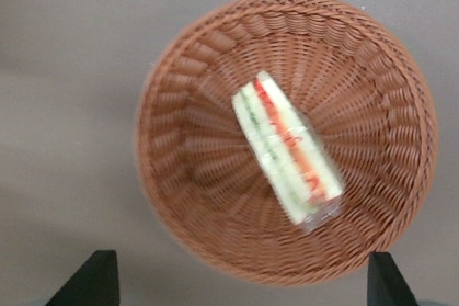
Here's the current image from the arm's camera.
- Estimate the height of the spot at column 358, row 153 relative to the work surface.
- 1.5 cm
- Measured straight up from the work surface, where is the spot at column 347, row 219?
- 1.7 cm
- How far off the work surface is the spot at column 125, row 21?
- 0.0 cm
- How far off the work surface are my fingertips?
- 30.5 cm
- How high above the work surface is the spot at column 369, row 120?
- 1.5 cm
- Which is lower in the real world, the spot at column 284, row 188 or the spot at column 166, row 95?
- the spot at column 166, row 95
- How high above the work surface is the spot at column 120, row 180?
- 0.0 cm
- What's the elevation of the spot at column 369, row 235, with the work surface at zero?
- 4.5 cm
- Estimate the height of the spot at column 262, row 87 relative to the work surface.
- 4.9 cm
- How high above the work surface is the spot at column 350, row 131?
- 1.7 cm
